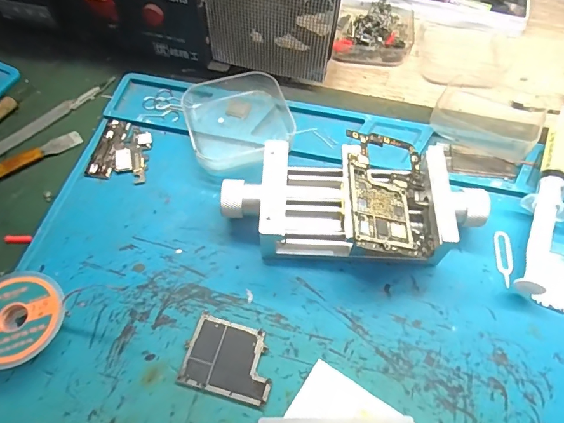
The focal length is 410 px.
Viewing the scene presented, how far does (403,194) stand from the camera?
215 mm

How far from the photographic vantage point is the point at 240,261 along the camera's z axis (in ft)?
0.74

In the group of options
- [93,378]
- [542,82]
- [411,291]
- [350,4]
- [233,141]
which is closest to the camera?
[93,378]

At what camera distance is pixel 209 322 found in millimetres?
207

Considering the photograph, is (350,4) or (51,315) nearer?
(51,315)

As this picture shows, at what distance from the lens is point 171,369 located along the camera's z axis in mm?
198

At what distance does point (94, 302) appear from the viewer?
0.21m

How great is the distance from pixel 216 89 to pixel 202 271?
4.89 inches

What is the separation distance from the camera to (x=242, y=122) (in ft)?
0.87

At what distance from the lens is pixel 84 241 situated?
23.0 cm

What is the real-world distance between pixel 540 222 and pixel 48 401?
0.865 ft

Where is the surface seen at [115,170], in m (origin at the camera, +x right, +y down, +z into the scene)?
(-0.101, -0.025, 0.250)

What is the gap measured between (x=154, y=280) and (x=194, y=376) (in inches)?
2.17

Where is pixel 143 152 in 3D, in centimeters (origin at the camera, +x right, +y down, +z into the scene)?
(-8.6, -3.6, 25.5)

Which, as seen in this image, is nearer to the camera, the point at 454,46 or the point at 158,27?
the point at 158,27

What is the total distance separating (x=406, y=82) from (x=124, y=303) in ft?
0.78

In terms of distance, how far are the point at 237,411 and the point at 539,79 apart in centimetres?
29.8

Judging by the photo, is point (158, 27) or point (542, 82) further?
point (542, 82)

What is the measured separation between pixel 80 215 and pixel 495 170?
24.9 cm

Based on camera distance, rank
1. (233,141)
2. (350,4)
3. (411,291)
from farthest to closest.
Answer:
(350,4) → (233,141) → (411,291)

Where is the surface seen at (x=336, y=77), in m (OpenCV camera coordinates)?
(0.039, -0.097, 0.299)

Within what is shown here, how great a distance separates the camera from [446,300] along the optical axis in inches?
8.48

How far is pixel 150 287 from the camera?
8.57 inches
